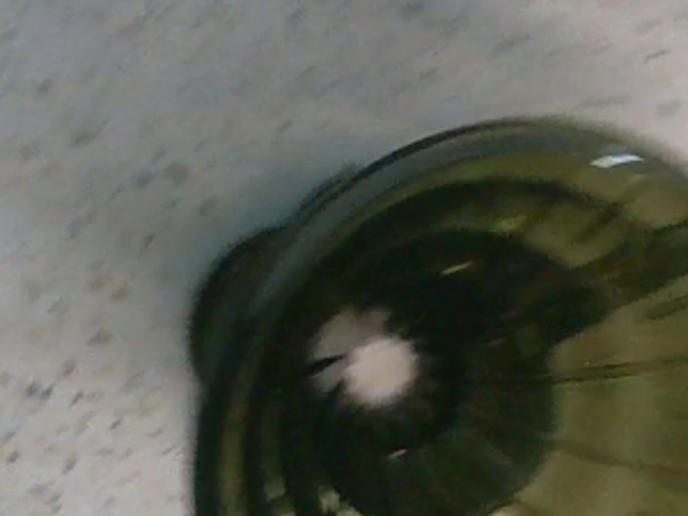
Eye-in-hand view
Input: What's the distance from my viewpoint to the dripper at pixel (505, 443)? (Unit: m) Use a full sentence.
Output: Along the camera's viewing axis, the dripper at pixel (505, 443) is 0.197 meters out.
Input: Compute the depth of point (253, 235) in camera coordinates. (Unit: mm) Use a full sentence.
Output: The estimated depth of point (253, 235) from the camera is 206 millimeters.
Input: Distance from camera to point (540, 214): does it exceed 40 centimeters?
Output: No
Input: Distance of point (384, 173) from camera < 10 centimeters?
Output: No
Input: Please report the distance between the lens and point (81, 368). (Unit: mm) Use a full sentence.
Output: The depth of point (81, 368) is 198 millimeters.
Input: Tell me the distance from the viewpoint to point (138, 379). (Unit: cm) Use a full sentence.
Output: The z-distance from the camera to point (138, 379) is 20.1 centimeters.
